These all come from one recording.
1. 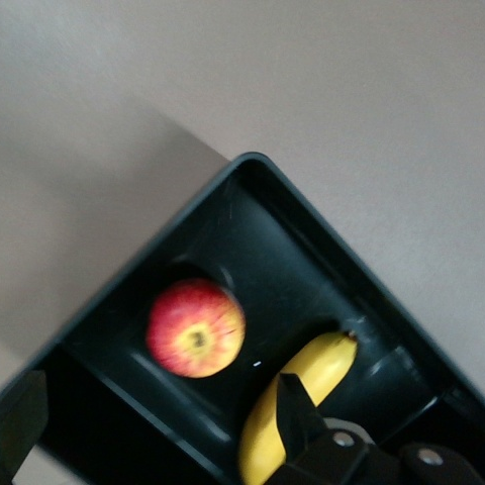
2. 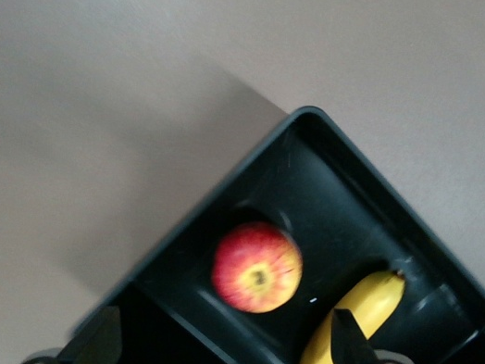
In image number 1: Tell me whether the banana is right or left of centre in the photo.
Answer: Right.
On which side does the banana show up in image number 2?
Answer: Right.
